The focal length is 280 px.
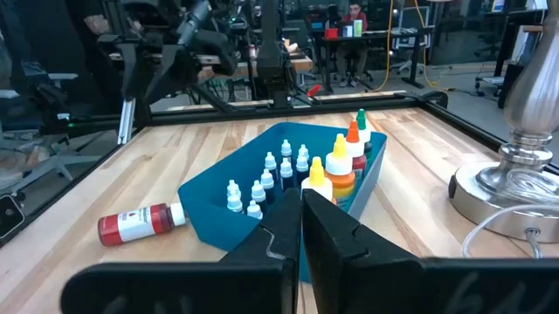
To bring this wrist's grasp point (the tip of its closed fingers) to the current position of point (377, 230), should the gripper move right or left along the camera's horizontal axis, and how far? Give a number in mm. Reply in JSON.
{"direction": "right", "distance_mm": 104}

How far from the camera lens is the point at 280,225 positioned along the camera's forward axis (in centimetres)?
7.5

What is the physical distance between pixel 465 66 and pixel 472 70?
0.402ft

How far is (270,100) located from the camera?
2.463 ft

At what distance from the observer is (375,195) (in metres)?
0.39

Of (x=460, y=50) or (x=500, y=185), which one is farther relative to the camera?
(x=460, y=50)

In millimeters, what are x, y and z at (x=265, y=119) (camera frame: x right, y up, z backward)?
(-31, 93, -717)

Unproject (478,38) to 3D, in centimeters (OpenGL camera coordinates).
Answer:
(267.9, 158.4, -377.7)

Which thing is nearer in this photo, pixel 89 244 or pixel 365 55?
pixel 89 244

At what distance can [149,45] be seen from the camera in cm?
35.4

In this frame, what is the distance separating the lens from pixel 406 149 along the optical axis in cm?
51.9

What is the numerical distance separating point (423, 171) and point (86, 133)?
0.80m

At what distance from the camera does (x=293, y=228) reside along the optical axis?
0.07 metres

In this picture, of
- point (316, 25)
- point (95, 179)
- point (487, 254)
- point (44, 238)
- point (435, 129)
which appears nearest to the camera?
point (487, 254)

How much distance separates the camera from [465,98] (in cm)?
329.0

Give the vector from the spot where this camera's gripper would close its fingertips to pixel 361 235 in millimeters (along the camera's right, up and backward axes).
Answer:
(10, -1, 39)

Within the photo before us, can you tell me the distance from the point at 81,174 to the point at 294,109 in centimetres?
47.1

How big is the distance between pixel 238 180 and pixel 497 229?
31.6cm

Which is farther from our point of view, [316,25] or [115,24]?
[316,25]

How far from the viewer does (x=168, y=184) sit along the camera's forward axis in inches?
17.95

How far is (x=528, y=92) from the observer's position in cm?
28.7

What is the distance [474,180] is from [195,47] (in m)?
0.38

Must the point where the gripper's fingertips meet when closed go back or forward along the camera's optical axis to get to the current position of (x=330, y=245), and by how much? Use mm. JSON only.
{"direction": "back", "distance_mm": 39}

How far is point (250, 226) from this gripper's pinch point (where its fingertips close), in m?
0.17

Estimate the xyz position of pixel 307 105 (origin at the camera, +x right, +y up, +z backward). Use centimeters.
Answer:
(7.4, 13.2, -74.1)

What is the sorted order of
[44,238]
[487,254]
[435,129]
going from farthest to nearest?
1. [435,129]
2. [44,238]
3. [487,254]

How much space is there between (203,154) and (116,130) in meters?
0.34
